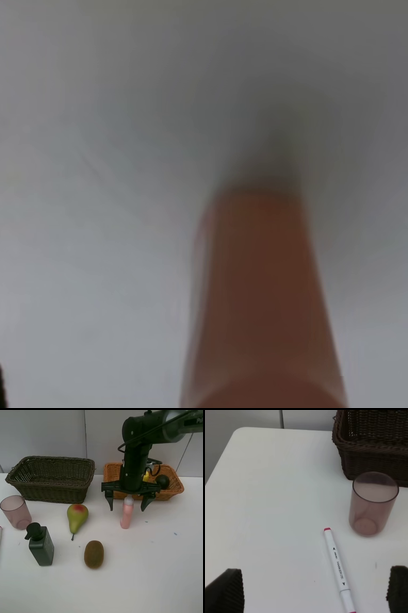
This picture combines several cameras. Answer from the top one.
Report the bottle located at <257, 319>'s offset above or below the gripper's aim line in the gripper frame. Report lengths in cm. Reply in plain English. For the arm to point straight at the bottle located at <257, 319>, its up/down shift in the gripper's own frame is 1.7 cm up.
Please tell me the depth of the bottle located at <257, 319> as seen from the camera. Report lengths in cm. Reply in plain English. The depth of the bottle located at <257, 319> is 11.1 cm.
